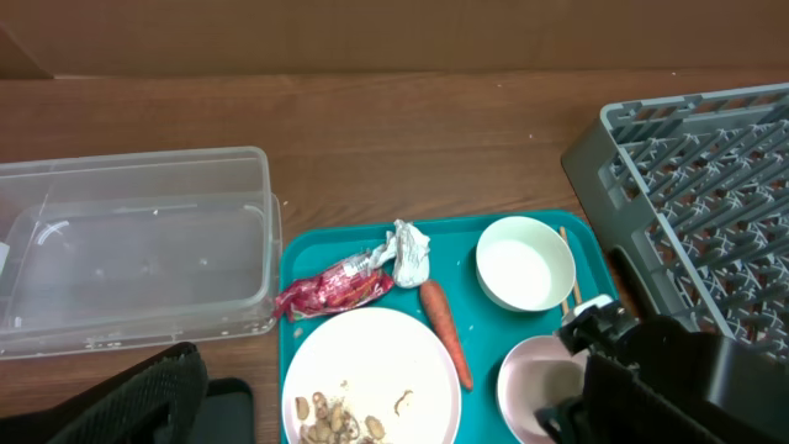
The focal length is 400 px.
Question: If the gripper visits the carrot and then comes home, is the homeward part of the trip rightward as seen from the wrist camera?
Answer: no

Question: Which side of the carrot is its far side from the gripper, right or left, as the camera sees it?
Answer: right

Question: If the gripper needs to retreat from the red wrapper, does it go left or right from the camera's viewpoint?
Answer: right

